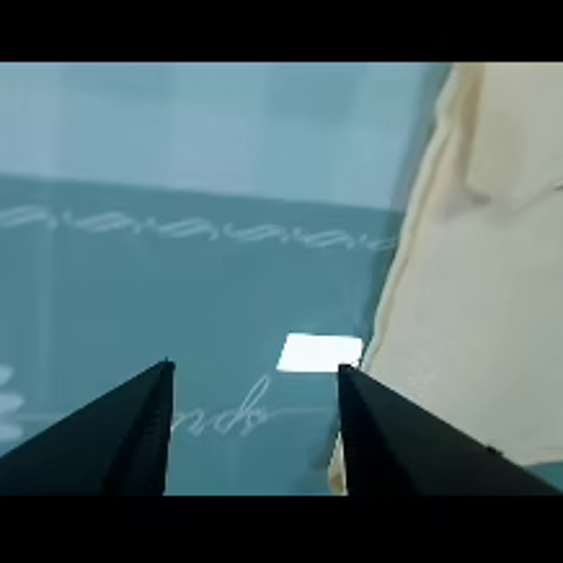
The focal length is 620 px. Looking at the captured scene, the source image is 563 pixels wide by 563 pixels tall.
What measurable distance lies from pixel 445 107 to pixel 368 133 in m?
0.039

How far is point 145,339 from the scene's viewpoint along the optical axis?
303 mm

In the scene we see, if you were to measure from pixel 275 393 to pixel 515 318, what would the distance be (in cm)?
15.3

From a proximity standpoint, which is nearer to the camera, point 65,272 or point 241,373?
point 65,272

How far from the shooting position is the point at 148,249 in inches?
10.96

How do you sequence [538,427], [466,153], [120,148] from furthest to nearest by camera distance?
[538,427]
[466,153]
[120,148]

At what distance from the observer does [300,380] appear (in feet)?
1.147

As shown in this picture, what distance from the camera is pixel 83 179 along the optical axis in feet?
0.832

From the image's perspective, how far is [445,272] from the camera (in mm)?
341

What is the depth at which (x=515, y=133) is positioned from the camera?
31.0cm

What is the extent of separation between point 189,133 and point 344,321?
135mm

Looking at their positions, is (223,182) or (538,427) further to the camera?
(538,427)

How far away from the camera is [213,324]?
31.1 centimetres

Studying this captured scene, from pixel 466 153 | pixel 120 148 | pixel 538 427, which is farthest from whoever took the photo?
pixel 538 427

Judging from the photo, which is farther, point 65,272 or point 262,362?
point 262,362

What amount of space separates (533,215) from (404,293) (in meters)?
0.082

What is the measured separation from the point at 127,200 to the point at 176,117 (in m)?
0.041

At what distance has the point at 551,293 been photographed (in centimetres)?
37.5

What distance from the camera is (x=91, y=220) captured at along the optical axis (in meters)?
0.263

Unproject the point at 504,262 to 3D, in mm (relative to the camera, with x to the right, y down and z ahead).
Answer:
(125, -11, 350)

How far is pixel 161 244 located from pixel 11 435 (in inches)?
5.08

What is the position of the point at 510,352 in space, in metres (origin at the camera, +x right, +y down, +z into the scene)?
(0.143, 0.045, 0.391)

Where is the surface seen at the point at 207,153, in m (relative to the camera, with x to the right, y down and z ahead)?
(-0.031, -0.055, 0.265)
